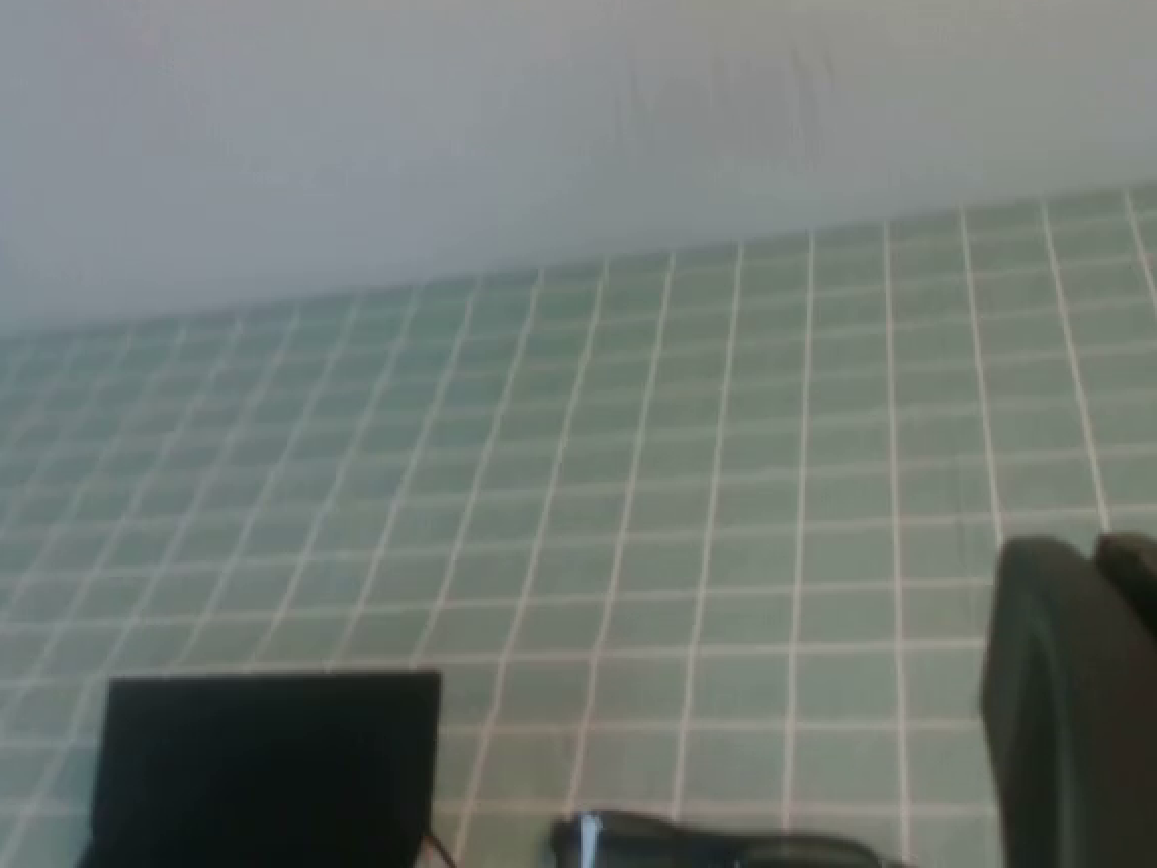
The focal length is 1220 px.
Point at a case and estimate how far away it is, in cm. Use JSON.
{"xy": [261, 755], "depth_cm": 56.2}
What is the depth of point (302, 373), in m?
0.930
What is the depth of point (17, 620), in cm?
78.9
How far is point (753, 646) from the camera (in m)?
0.618
